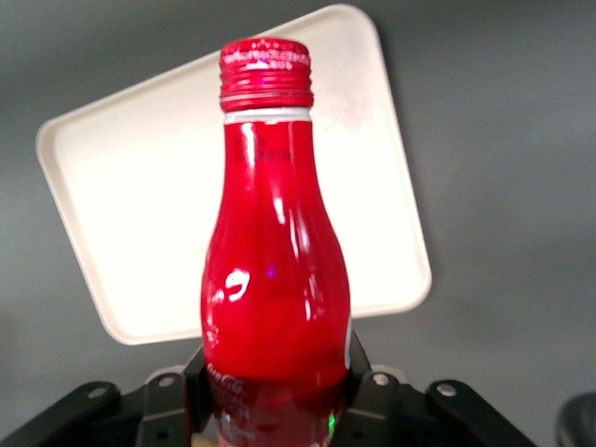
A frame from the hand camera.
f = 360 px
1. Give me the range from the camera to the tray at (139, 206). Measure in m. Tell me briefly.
That's 0.383 metres.
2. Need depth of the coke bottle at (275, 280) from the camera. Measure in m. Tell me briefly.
0.105 metres, roughly.
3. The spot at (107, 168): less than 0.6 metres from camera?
Yep
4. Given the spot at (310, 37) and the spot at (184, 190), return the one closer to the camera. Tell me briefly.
The spot at (310, 37) is nearer.
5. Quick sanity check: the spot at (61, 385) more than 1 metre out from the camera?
Nope
